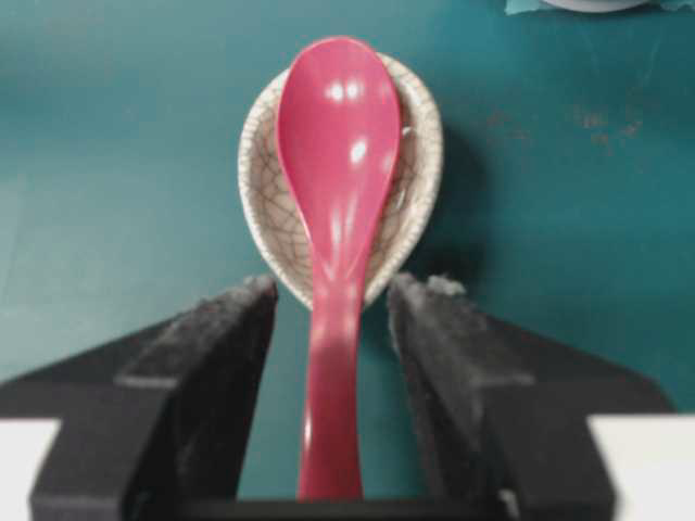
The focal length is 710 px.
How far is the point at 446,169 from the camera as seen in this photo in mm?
235

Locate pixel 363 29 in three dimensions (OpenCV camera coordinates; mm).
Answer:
(8, -90, 264)

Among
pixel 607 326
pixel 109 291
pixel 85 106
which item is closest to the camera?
pixel 607 326

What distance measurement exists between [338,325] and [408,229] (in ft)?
0.120

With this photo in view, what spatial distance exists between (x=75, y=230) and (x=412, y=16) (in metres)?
0.145

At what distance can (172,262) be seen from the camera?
9.28 inches

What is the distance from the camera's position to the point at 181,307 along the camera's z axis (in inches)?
8.98

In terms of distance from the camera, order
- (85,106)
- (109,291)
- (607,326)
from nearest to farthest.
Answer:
(607,326), (109,291), (85,106)

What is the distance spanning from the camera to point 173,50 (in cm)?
27.4

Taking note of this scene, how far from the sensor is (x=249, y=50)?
0.268 metres

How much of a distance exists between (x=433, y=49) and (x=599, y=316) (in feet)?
0.372

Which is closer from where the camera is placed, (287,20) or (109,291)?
(109,291)

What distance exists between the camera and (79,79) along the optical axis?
0.900ft

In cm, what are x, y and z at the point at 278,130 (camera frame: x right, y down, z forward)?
(-2.0, -4.3, 21.7)

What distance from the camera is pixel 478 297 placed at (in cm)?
21.5

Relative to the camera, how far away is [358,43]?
21.5cm

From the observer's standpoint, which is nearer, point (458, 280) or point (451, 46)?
point (458, 280)

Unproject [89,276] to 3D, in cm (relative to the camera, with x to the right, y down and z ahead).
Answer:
(-8.5, 0.2, 23.8)

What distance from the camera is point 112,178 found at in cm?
25.3

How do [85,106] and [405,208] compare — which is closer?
[405,208]

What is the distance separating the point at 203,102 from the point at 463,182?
10.1cm

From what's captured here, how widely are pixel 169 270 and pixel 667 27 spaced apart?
19.0 cm

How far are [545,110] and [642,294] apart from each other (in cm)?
7.1
